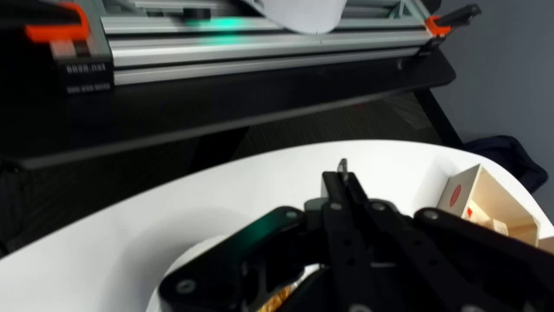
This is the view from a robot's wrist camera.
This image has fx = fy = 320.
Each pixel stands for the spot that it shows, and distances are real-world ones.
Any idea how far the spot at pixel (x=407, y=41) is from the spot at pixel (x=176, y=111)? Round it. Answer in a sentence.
The distance from the spot at pixel (x=407, y=41) to the spot at pixel (x=176, y=111) is 0.34 m.
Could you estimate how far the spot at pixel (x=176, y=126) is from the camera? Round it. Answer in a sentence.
Along the camera's viewing axis, the spot at pixel (x=176, y=126) is 0.29 m out.
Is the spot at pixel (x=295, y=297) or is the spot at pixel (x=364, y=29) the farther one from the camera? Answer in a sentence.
In terms of distance to the camera, between the spot at pixel (x=295, y=297) and the spot at pixel (x=364, y=29) the larger belongs to the spot at pixel (x=364, y=29).
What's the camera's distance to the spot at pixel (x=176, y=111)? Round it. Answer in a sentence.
The distance between the lens and the spot at pixel (x=176, y=111) is 0.29 m.
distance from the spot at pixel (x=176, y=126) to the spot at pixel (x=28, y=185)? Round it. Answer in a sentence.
A straight line from the spot at pixel (x=176, y=126) to the spot at pixel (x=28, y=185) would be 0.97 m long.
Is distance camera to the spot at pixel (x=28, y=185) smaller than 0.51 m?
no
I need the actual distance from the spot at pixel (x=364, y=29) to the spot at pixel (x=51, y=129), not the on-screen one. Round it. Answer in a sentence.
The estimated distance from the spot at pixel (x=51, y=129) to the spot at pixel (x=364, y=29) is 0.36 m.
